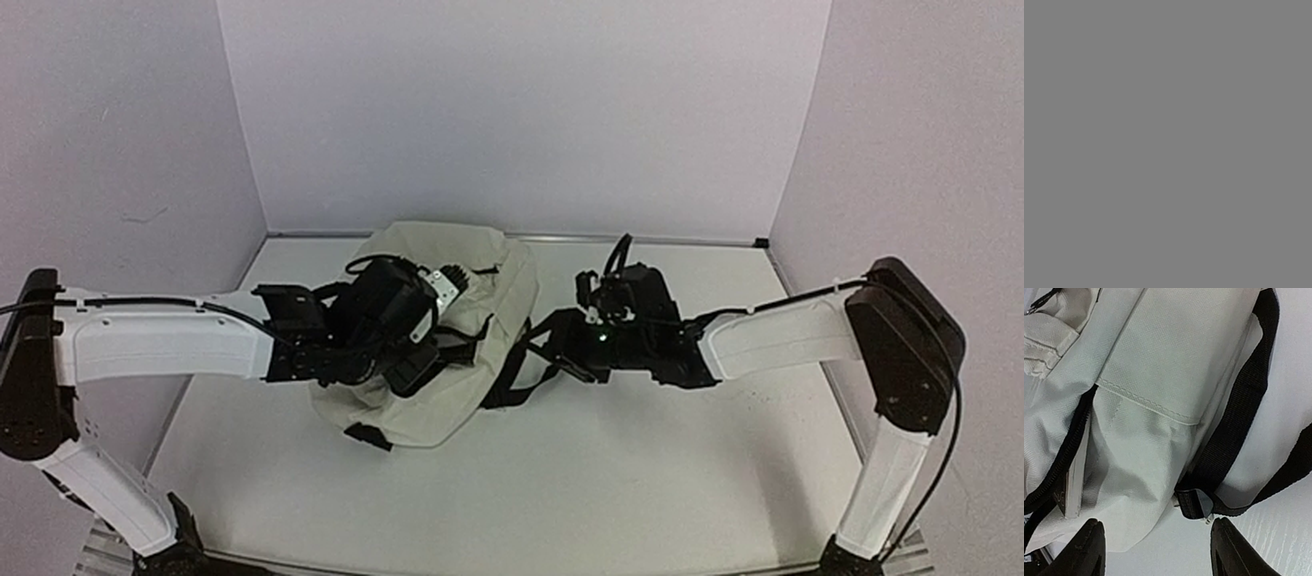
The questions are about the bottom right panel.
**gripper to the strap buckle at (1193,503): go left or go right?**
Right.

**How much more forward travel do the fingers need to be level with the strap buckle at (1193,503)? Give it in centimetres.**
7.2 cm.

